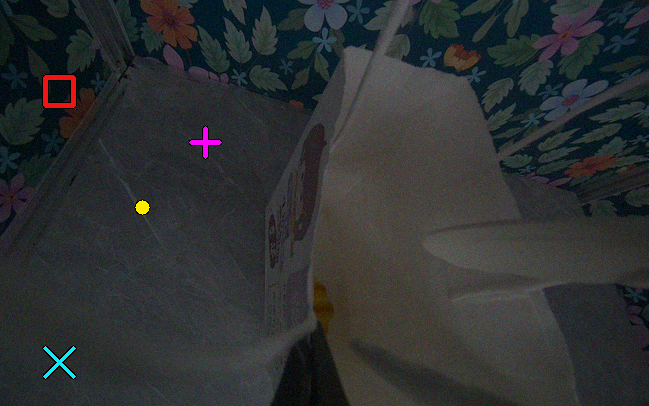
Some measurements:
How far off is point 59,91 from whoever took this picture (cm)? ~35.7cm
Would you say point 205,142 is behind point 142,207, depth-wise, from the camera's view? Yes
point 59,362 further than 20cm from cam Yes
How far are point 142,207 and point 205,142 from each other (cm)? ~13.8cm
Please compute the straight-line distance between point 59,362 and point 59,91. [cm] ~36.8cm
